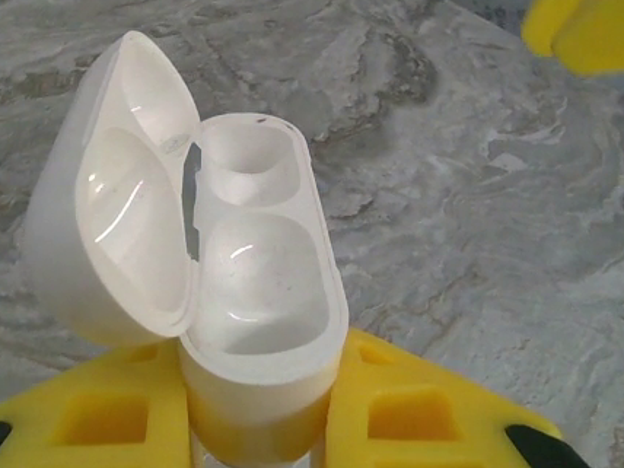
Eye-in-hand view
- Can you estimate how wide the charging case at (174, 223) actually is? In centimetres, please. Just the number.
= 4.4
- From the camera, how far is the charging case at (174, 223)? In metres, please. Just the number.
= 0.075
